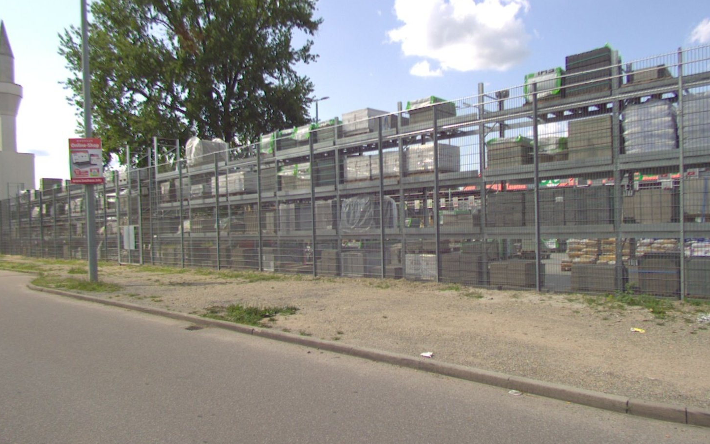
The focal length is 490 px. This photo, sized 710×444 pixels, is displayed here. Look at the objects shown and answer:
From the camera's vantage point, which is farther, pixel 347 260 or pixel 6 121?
pixel 6 121

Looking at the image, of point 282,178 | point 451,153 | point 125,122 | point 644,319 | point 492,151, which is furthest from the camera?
point 125,122

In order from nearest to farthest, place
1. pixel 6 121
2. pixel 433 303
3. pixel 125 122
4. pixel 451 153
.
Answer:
pixel 433 303
pixel 451 153
pixel 125 122
pixel 6 121

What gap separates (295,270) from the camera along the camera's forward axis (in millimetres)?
14904

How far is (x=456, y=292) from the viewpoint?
966 cm

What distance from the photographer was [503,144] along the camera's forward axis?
1065cm

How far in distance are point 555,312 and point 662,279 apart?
2.88m

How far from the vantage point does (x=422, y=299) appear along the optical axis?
29.5ft

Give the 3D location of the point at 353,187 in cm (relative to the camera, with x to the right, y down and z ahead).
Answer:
(-5, -93, 1347)

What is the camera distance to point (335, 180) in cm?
1428

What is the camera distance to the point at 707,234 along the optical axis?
8.20 m

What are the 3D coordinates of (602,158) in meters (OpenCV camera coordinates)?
(4.61, -1.14, 9.08)

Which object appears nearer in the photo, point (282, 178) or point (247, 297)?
point (247, 297)

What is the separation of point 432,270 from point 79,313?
7592 millimetres

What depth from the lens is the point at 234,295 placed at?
10796 mm

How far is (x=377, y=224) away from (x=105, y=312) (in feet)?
20.8

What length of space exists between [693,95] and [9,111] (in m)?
73.4

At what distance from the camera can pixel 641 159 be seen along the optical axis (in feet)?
29.0

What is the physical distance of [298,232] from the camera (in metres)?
14.5

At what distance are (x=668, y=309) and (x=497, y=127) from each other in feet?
20.0

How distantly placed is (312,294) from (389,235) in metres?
2.83

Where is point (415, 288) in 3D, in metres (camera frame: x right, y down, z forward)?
(1.30, 1.40, 10.49)
